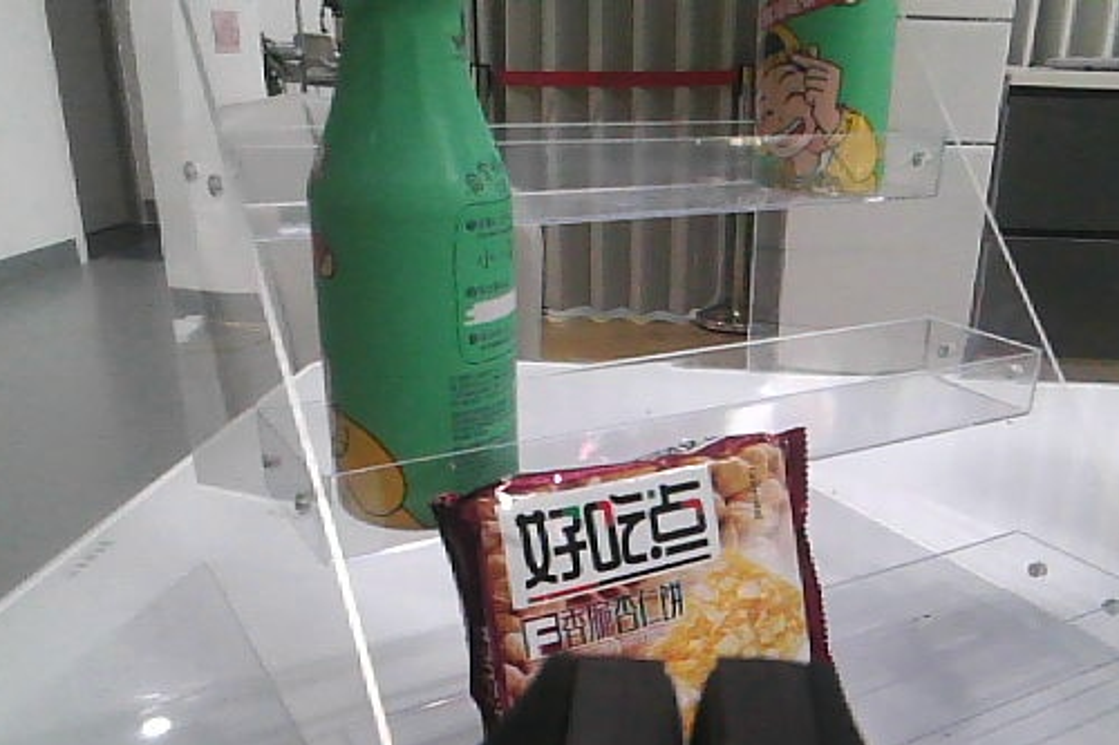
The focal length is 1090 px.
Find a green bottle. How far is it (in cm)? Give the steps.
Position in the image: (408, 189)
Endpoints: (314, 267), (511, 258)
Size in pixels = sqrt((511 - 314)^2 + (267 - 258)^2) = 197 px
True size: about 6.3 cm
Depth = focal length * true size / size in pixels = 1090 * 6.3 / 197 = 34.9 cm
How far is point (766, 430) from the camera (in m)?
0.439
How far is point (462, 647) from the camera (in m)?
0.503
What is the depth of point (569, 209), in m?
0.447
